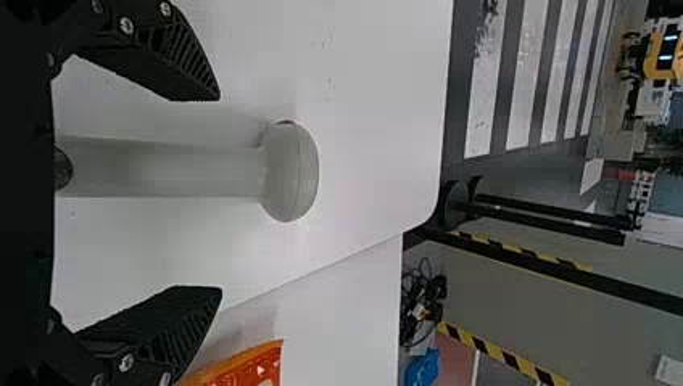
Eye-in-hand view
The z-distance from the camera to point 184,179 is 19.0 centimetres.
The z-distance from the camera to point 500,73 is 240.8 centimetres.
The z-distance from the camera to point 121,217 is 20.9 centimetres.
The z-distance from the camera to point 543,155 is 357.3 centimetres.
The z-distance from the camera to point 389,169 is 40.0 centimetres.
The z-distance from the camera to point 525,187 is 335.2 centimetres.
